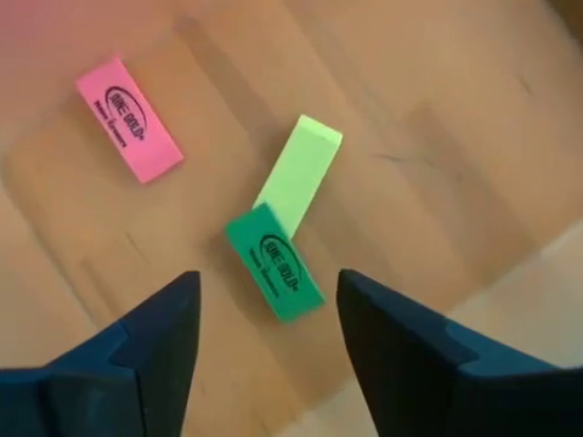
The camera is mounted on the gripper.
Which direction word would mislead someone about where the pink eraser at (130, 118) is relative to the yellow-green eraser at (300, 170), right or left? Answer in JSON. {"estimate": "right"}
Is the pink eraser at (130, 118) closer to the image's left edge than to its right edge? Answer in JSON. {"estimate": "yes"}
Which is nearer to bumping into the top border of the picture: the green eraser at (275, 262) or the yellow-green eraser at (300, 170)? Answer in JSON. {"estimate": "the yellow-green eraser"}
